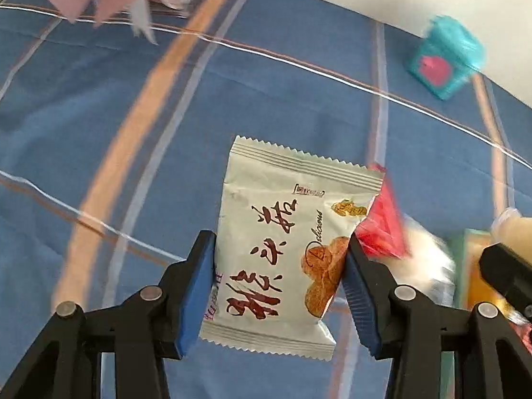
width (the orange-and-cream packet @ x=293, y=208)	47 mm
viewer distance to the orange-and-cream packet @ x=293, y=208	106 mm
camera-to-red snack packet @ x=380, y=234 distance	193 mm
